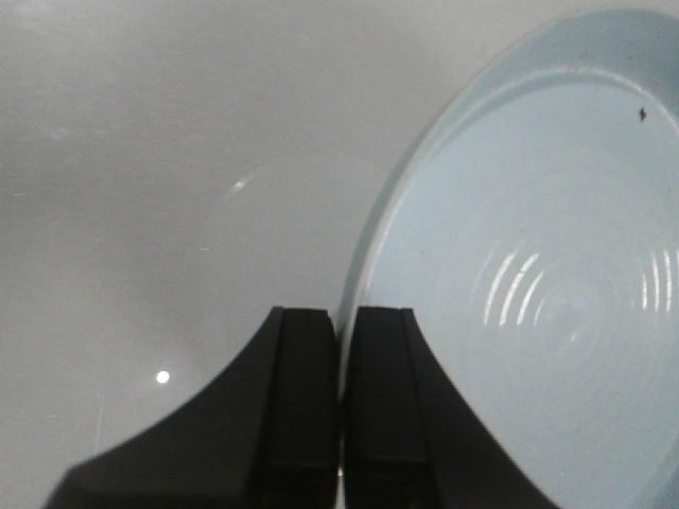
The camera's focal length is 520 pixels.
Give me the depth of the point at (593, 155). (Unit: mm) 156
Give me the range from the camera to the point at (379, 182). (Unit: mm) 244
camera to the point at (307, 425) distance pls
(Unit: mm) 79
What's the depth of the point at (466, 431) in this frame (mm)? 77
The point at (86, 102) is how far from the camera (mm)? 197
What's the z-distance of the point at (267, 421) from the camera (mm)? 78
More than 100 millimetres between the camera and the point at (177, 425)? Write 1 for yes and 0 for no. 0
